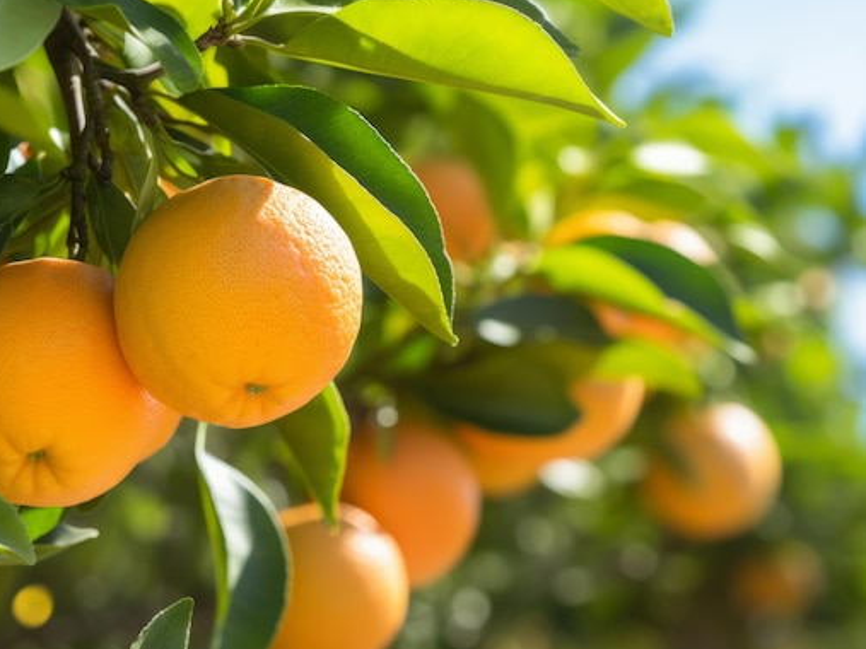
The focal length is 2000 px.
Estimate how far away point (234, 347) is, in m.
0.572
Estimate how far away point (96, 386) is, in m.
0.596
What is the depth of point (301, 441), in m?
0.738
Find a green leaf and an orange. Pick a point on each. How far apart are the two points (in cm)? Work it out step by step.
Green leaf: pixel (450, 50), depth ≈ 61.5 cm
Orange: pixel (38, 385), depth ≈ 58.8 cm
Difference in the image plane ≈ 15.9 cm
Depth difference = 61.5 − 58.8 = 2.7 cm
Straight-line distance = √(difference in the image plane² + depth difference²) = √(15.9² + 2.7²) = 16.1 cm
